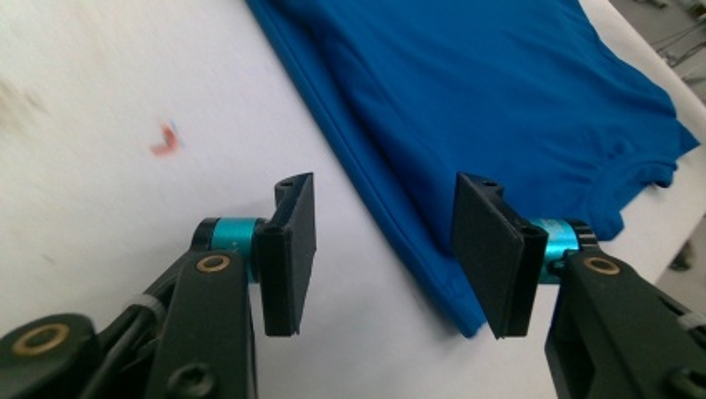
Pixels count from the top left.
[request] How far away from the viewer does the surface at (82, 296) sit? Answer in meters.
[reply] ~0.092 m.
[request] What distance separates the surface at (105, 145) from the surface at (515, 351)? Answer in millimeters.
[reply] ~165 mm.
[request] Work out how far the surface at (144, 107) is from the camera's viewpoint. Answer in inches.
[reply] ~4.8 in.
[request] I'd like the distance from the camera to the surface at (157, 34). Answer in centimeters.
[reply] ~14.0 cm.
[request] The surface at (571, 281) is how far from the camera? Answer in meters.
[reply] ~0.068 m.
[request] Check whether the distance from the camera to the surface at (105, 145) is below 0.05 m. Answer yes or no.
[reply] No.
